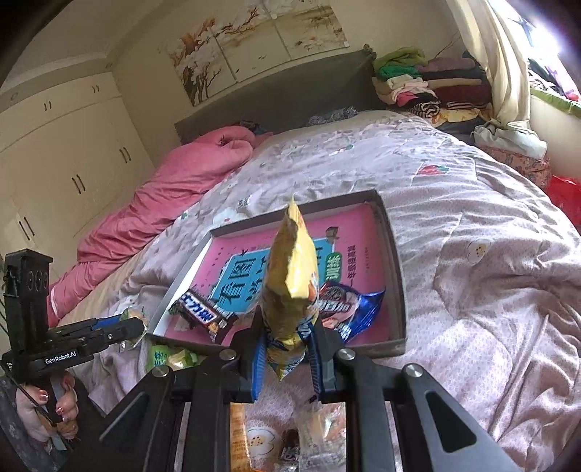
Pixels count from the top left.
Operator: How far into the scene is the spot at pixel [286, 438], counting from the camera? Reply in plain English.
Robot: From the lens, the spot at pixel [286, 438] is about 121 mm away.
Operator: The dark chocolate bar at [206, 317] and the spot at pixel [189, 108]: how much farther off is the second one? Reply in plain English.
Robot: The range offset of the spot at pixel [189, 108] beyond the dark chocolate bar at [206, 317] is 1741 mm.
Operator: Estimate the distance from the camera to the spot at pixel [186, 342]. Reply in plain English.
Robot: The spot at pixel [186, 342] has a depth from the camera of 203 mm.
Operator: How far is the blue-and-brown wrapper at [349, 308] from where the picture was taken? Reply in plain English.
Robot: Along the camera's viewing axis, the blue-and-brown wrapper at [349, 308] is 166 mm out.
Operator: Camera distance of the long yellow snack packet at [290, 287]? Reply in plain English.
Robot: From where the picture was taken, the long yellow snack packet at [290, 287] is about 72 mm away.
Operator: Need to know the nearer one: the spot at pixel [376, 140] or the spot at pixel [390, 395]. Reply in plain English.
Robot: In the comparison between the spot at pixel [376, 140] and the spot at pixel [390, 395], the closer to the camera is the spot at pixel [390, 395].
Operator: Out of the spot at pixel [326, 152] and the spot at pixel [365, 431], which is closer in? Reply in plain English.
Robot: The nearer to the camera, of the spot at pixel [326, 152] and the spot at pixel [365, 431], is the spot at pixel [365, 431].
Operator: Now find how far the dark chocolate bar at [206, 317] is from the spot at pixel [390, 395]. Reply in plain English.
Robot: In the real scene, the spot at pixel [390, 395] and the dark chocolate bar at [206, 317] are separated by 206 mm, point to point.
